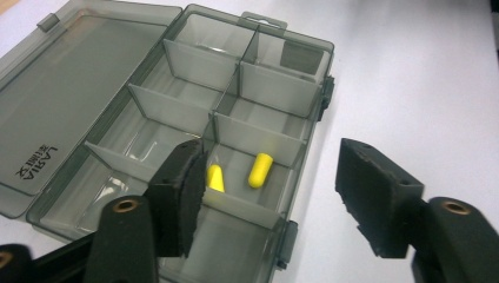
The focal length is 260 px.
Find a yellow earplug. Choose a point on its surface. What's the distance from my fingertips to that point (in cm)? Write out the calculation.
Where the fingertips would meet: pixel (271, 158), depth ≈ 11.4 cm
Yellow earplug: pixel (264, 160), depth ≈ 18.5 cm
Forward = object depth − fingertip depth = 18.5 − 11.4 = 7.1 cm
Right of the fingertips ≈ 0.1 cm
Down from the fingertips ≈ 0.6 cm
Total distance = √(forward² + right² + down²) = √(7.1² + 0.1² + 0.6²) = 7.1 cm
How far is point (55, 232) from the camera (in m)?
0.136
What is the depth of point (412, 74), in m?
0.254
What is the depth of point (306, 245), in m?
0.174
